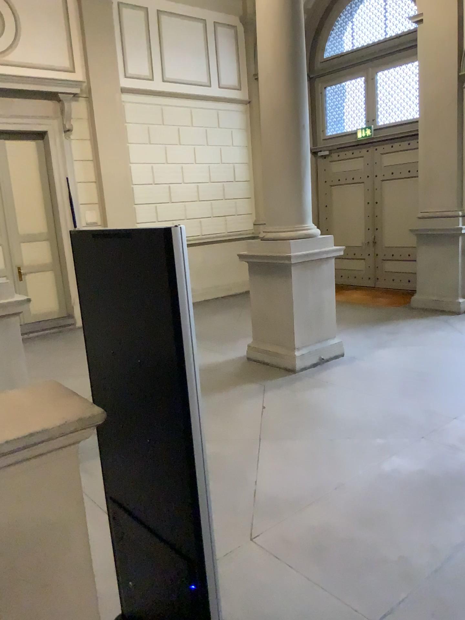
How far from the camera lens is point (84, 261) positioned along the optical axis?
6.47 ft

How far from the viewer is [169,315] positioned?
1.57 m

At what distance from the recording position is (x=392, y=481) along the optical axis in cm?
339

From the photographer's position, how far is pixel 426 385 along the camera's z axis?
4.95 m

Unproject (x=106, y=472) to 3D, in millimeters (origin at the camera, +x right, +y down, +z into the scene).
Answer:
(-534, 691, 2168)

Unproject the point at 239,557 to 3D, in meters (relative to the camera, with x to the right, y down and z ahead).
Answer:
(0.03, 1.34, 2.77)

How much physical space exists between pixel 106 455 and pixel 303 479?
69.8 inches

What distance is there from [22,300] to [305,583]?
276cm

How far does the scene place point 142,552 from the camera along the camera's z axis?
205cm

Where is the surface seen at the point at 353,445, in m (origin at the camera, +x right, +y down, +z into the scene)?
(0.91, 1.04, 3.91)

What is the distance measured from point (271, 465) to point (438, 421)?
1.50 meters

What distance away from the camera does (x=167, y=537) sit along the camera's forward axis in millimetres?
1869

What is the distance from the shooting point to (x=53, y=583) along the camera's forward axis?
1.58 m

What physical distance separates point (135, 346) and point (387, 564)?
1.85 metres

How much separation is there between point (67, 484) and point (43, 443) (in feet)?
0.61

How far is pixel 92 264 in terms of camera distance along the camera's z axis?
194 cm

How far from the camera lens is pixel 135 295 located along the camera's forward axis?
1.72 meters
